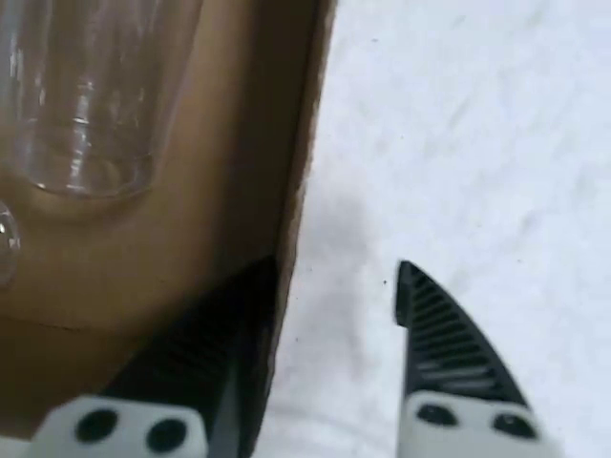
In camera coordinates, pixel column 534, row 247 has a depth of 153 millimetres.
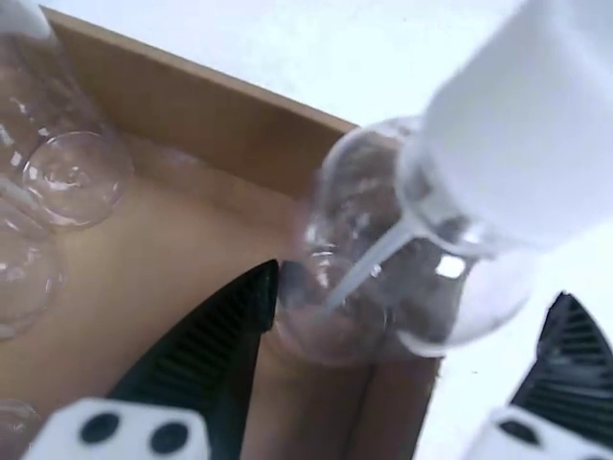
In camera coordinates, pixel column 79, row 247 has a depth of 161 millimetres.
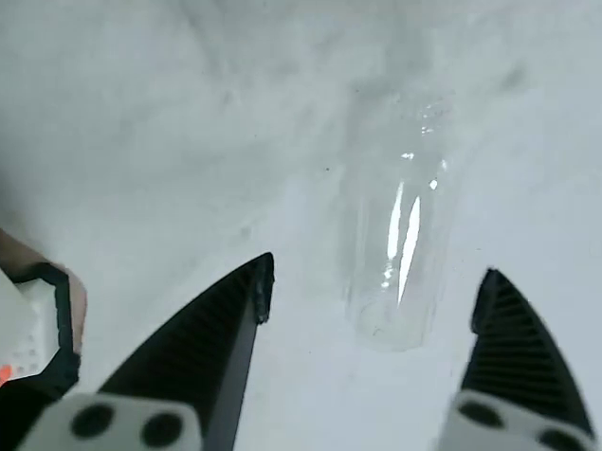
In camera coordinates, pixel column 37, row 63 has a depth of 184 millimetres.
